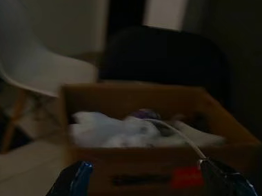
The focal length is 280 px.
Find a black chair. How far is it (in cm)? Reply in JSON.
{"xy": [161, 54], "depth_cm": 90.3}
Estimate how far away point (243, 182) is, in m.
0.08
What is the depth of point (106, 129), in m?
0.65
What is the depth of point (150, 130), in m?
0.69
